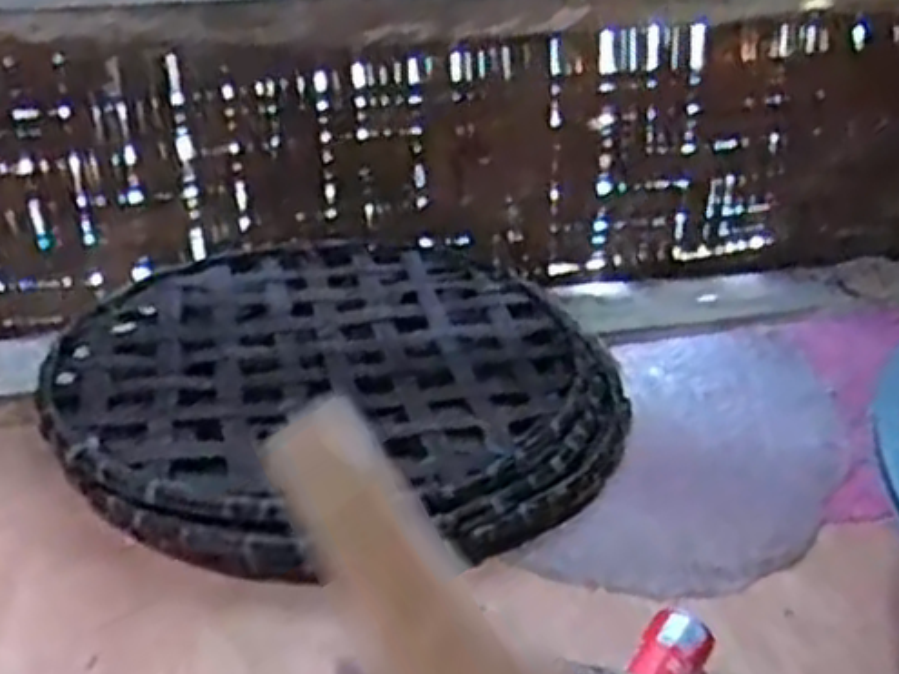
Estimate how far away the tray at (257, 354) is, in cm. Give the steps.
Edge pixels: (43, 436), (621, 372)
Actual size: about 41.1 cm
Apparent size = sqrt((621 - 43)^2 + (436 - 372)^2) = 582 px
Focal length: about 1190 px
Depth = focal length * actual size / apparent size = 1190 * 41.1 / 582 = 84.0 cm
